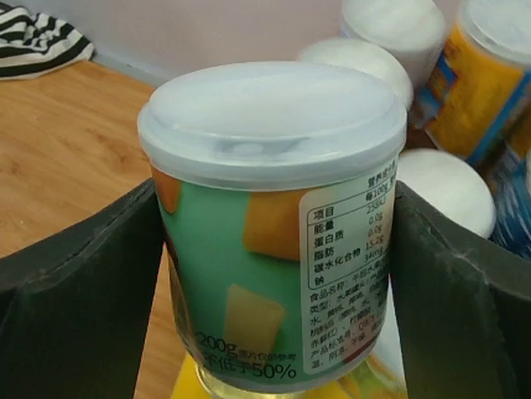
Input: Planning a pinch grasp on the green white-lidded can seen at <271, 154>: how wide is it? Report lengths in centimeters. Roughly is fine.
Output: About 5 centimeters.
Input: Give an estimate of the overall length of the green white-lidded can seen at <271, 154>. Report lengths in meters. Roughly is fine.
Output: Somewhere around 0.09 meters.
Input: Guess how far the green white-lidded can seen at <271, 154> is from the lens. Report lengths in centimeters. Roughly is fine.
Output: About 9 centimeters from the camera.
